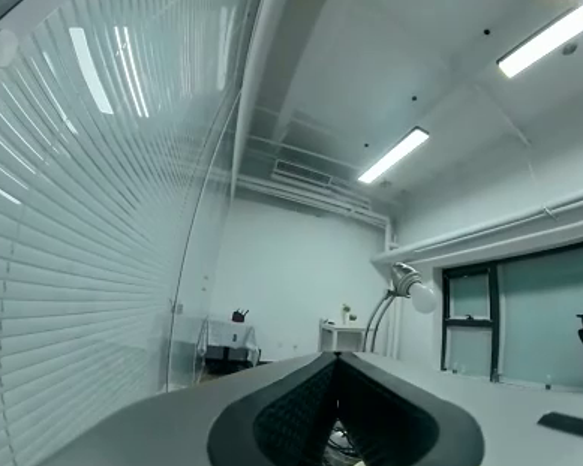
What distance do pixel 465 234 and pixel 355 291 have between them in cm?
216.5

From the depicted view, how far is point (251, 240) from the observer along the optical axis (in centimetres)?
363.5

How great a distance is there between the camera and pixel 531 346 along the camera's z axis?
5.347 feet

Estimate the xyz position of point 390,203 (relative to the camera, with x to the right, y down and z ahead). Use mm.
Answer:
(1843, -587, 3971)

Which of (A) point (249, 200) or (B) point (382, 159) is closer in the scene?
(B) point (382, 159)

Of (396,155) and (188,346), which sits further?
(396,155)

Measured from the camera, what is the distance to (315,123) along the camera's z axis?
2968 mm

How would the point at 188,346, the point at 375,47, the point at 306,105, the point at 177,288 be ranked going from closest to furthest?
the point at 177,288 → the point at 188,346 → the point at 375,47 → the point at 306,105

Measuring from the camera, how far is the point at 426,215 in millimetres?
3415

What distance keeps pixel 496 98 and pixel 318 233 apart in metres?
3.303

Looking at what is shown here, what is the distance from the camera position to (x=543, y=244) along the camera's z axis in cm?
159.9

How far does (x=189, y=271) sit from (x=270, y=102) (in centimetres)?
241.0

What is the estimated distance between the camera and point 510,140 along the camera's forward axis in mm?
2076

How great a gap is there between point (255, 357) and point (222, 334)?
1.665 ft

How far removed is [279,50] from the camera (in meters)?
2.066

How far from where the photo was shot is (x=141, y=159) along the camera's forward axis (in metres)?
0.515

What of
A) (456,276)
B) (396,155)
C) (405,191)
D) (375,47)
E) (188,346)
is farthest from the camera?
(405,191)

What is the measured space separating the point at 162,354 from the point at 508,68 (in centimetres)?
289.6

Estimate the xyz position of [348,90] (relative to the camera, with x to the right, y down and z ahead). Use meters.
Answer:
(0.610, -1.687, 2.369)

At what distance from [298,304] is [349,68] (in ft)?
11.023

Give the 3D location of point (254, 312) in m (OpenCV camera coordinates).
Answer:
(-0.594, 1.203, 3.374)

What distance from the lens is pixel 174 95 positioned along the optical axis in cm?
57.5

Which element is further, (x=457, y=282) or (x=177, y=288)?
(x=457, y=282)
